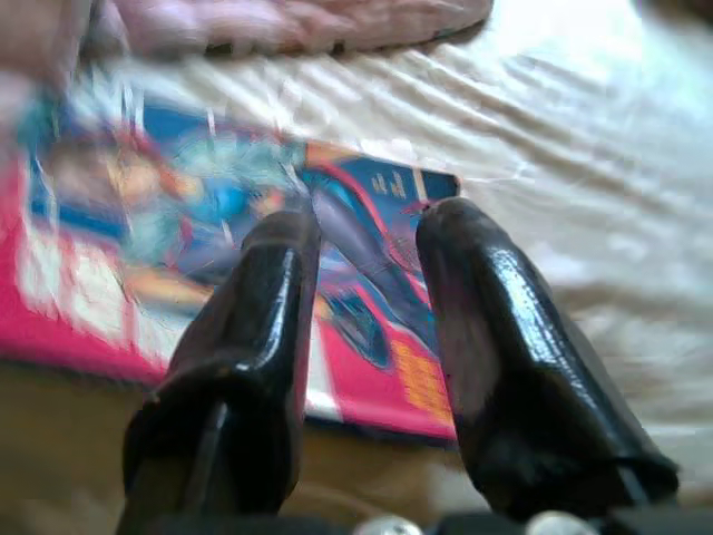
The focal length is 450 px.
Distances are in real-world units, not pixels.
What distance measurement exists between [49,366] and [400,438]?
0.124m

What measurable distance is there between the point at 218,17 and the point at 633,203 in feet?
0.990

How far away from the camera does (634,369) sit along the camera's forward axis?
22.6 cm

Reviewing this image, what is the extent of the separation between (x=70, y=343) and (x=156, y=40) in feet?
0.619

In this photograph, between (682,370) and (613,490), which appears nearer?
(613,490)

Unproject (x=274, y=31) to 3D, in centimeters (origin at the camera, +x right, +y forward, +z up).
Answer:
(-5.4, 29.9, 15.4)

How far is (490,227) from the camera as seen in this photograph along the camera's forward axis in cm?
7.8

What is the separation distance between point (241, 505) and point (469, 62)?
362 millimetres

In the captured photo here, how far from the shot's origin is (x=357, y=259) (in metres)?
0.200

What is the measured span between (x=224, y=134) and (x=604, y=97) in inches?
13.56

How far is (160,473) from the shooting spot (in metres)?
0.064

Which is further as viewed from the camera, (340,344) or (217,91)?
(217,91)

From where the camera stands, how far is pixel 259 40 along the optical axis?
29.0 cm

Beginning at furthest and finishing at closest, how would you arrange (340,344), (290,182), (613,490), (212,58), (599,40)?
1. (599,40)
2. (212,58)
3. (290,182)
4. (340,344)
5. (613,490)

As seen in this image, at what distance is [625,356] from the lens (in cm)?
22.8

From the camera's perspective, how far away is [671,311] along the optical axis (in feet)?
0.825

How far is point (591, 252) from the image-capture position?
0.260 m

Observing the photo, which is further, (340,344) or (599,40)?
(599,40)

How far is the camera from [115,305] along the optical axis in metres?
0.160

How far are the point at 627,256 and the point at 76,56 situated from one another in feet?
1.028

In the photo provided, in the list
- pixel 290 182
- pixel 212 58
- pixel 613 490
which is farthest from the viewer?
pixel 212 58

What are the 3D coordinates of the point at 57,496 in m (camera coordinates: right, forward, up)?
(-0.104, 0.156, -0.082)

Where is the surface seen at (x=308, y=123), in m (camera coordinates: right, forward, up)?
(-0.026, 0.251, 0.078)
